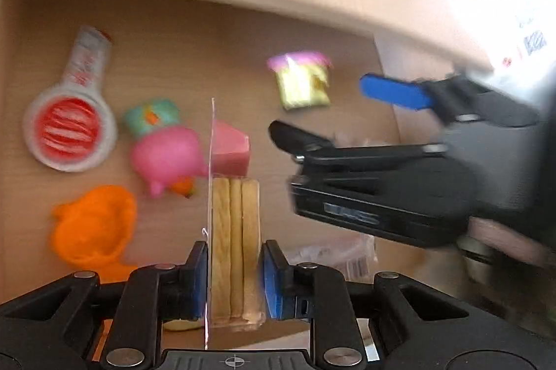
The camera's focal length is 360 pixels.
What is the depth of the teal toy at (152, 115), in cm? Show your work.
True size ≈ 4.0 cm
Edge pixels: (126, 126), (176, 107)
Size in the image = sqrt((176 - 126)^2 + (126 - 107)^2) = 53 px
Depth = focal length * true size / size in the image = 360 * 4.0 / 53 = 27.2 cm
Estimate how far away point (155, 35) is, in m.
0.293
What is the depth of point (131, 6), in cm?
29.2
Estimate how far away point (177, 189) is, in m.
0.254
